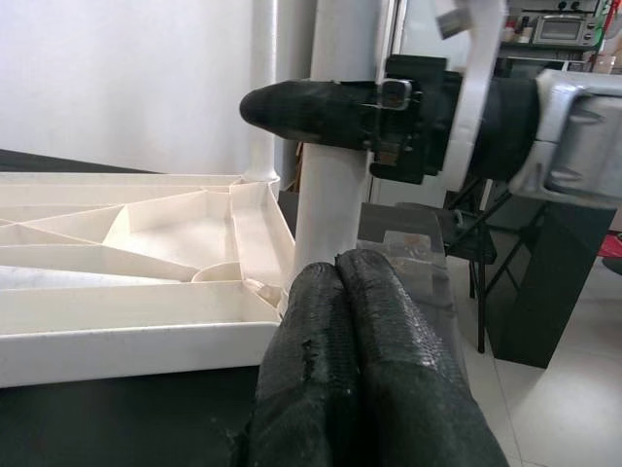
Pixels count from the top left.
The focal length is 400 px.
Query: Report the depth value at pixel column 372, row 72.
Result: 17.2 centimetres.
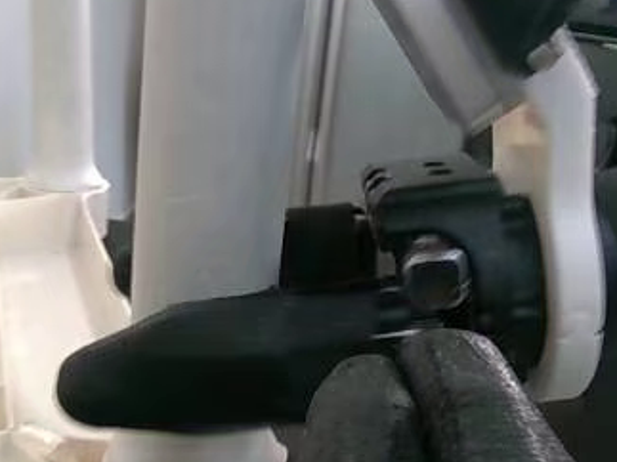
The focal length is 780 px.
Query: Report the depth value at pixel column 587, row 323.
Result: 15.7 centimetres.
